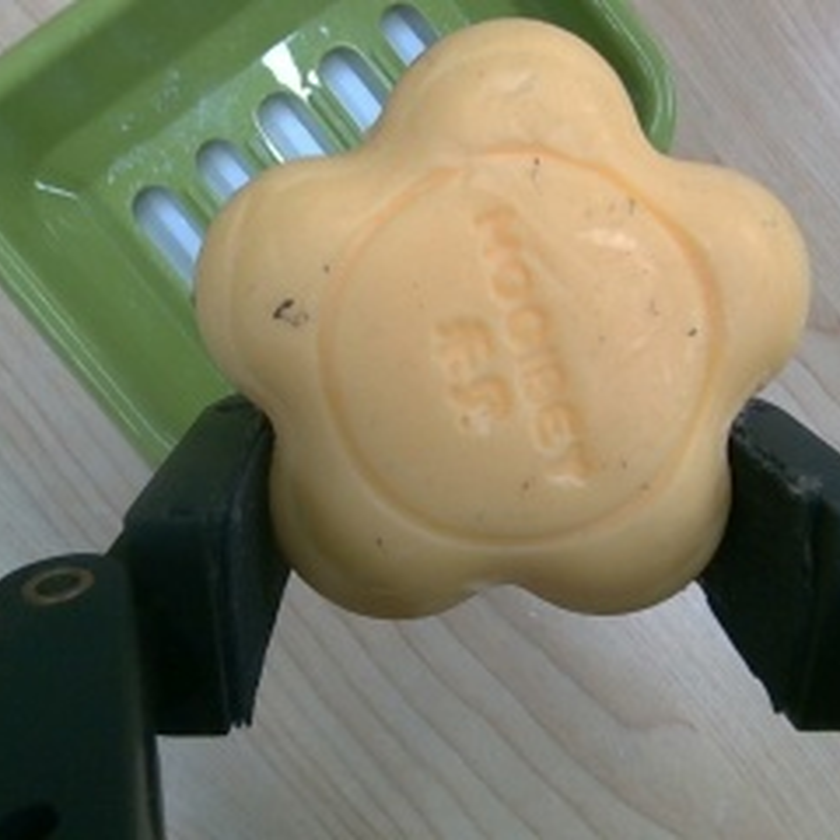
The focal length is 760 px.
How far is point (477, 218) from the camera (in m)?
0.066
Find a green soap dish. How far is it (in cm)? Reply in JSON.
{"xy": [106, 131], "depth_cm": 15.9}
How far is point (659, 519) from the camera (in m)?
0.071
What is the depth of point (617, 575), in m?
0.072
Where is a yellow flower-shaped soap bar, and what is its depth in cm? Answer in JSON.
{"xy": [502, 292], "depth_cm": 6.6}
